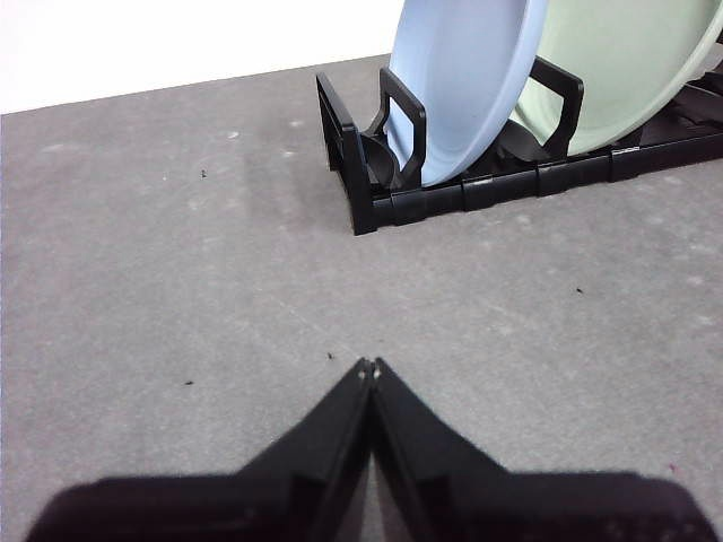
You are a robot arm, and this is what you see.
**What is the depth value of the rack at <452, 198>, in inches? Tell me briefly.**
Seen from the camera, the rack at <452, 198> lies at a depth of 14.3 inches.

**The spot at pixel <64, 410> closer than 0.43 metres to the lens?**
Yes.

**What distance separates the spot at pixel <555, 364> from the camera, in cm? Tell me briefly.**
Measured from the camera, the spot at pixel <555, 364> is 25.1 centimetres away.

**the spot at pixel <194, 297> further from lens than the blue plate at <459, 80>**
No.

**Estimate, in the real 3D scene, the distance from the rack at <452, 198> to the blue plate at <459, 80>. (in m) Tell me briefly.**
The estimated distance from the blue plate at <459, 80> to the rack at <452, 198> is 0.088 metres.

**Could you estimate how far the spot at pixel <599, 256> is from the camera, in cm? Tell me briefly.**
The spot at pixel <599, 256> appears at a camera distance of 31.4 centimetres.

